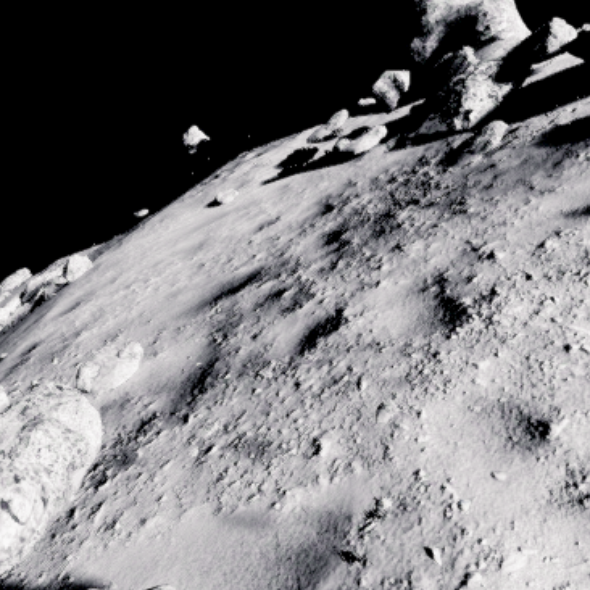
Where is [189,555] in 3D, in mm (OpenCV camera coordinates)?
(-565, 1391, 2589)

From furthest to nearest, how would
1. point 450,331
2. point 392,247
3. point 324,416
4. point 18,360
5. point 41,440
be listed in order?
1. point 18,360
2. point 392,247
3. point 450,331
4. point 324,416
5. point 41,440

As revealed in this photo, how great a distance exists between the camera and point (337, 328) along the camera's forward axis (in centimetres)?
428

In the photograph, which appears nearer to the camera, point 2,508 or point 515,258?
point 2,508

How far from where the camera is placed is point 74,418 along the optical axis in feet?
10.4

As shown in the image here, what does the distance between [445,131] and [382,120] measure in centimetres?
481

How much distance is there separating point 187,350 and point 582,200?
148 inches

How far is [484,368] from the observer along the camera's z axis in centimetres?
309

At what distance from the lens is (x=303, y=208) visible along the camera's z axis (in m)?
8.32

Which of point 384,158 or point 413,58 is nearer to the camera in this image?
point 384,158

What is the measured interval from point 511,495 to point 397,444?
26.1 inches

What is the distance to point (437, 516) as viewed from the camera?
2.25 m

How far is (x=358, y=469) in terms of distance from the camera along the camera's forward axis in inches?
106

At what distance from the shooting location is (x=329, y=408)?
3300 millimetres

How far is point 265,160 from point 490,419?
11.8 m

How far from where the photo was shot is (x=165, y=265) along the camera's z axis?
8021mm

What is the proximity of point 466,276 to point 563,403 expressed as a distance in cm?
178

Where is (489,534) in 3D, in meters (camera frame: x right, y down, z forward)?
(0.78, 0.97, 2.08)

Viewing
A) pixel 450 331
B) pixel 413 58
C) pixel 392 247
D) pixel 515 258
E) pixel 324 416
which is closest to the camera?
pixel 324 416

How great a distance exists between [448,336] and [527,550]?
173 cm

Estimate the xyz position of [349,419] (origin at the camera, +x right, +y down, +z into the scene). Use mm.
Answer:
(318, 767, 3117)

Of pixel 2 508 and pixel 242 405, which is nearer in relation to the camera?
pixel 2 508

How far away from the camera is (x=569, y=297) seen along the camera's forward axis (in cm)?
346
